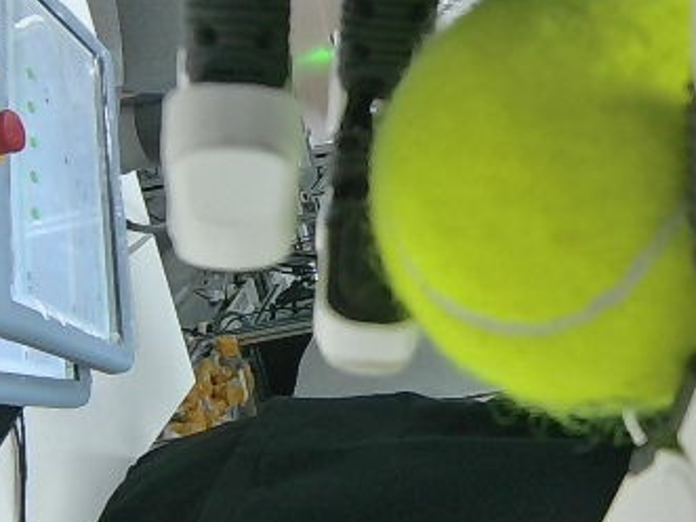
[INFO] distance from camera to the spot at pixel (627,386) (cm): 11
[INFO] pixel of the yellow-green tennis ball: (549,194)
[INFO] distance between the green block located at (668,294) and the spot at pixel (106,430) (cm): Green block not found.
